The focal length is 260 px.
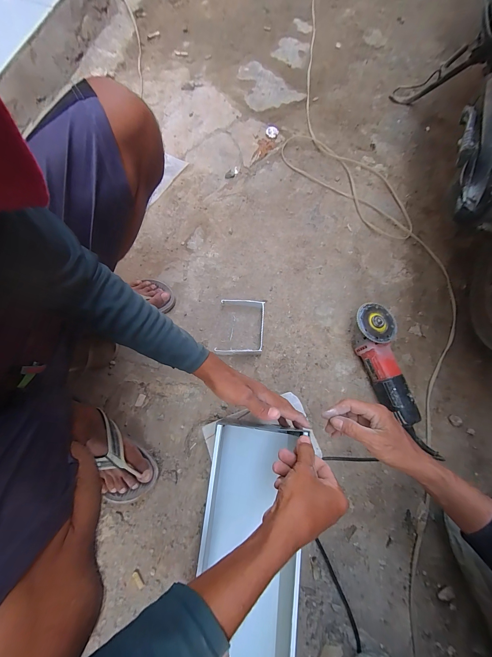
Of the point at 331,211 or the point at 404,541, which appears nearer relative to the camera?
the point at 404,541

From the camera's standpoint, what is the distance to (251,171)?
78.9 cm

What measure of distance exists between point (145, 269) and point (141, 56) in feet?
2.919

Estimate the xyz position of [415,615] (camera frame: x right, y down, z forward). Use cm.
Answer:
(30.4, 51.4, 47.2)

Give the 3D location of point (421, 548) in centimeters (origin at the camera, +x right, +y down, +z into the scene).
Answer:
(33.5, 42.0, 50.3)

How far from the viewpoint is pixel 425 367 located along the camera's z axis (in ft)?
2.050

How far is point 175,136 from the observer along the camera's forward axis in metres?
0.843

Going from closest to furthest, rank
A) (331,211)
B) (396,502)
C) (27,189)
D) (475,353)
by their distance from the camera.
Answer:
1. (27,189)
2. (396,502)
3. (475,353)
4. (331,211)

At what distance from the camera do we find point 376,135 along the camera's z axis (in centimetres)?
83.3

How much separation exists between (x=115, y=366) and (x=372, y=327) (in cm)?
59.1

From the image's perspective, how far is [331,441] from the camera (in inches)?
22.11

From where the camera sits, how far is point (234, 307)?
2.183ft

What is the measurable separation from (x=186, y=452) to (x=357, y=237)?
0.694 meters

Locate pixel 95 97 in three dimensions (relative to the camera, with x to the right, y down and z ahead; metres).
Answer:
(-0.173, -0.264, 0.301)

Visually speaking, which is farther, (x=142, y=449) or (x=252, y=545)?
(x=142, y=449)

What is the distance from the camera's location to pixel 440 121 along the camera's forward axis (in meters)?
0.828

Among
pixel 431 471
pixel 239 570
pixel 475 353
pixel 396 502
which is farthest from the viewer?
pixel 475 353

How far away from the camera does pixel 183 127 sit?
33.46 inches

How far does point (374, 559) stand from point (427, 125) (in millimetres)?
1169

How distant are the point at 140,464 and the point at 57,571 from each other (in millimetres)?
342

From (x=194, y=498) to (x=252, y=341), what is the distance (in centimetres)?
34.9

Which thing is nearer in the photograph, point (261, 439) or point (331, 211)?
point (261, 439)

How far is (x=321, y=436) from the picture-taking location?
0.568 m
